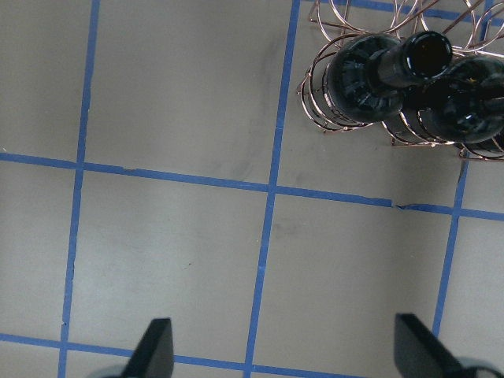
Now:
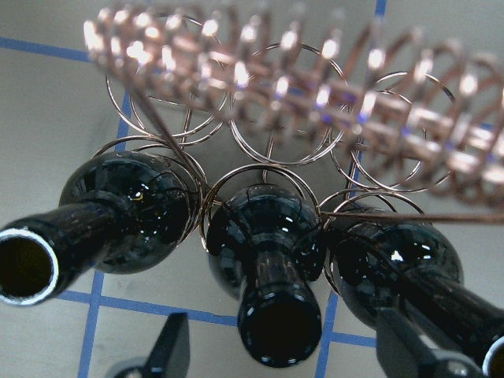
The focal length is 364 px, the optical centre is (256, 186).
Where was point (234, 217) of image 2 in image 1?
[454, 77]
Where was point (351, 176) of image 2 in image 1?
hidden
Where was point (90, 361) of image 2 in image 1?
[270, 238]
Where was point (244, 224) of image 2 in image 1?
[466, 78]
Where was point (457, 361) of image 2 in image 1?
on the gripper
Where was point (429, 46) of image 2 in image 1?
out of view
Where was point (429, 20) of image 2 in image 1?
out of view
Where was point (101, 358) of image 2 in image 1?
[278, 235]
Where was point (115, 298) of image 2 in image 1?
[287, 187]
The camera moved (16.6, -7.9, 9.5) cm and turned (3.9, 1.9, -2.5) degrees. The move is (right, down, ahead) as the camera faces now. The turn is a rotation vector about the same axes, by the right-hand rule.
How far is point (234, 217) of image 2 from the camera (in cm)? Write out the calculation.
In image 1: (454, 77)
Lens distortion: small
Without the rotation = (454, 77) rotated by (-3.9, -1.9, 2.5) degrees = (439, 113)
Disparity in x = 439 - 234 = 205 px
Pixels from centre = 439 - 256 = 183 px
Depth = (focal length × move right - pixels from centre × move ahead) / disparity = (364 × 16.6 - 183 × 9.5) / 205 = (6042.4 - 1738.5) / 205 = 4303.9 / 205 = 21.0 cm
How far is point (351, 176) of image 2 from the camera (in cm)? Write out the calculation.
In image 1: hidden, so can't triangulate
Depth ≈ 36.9 cm
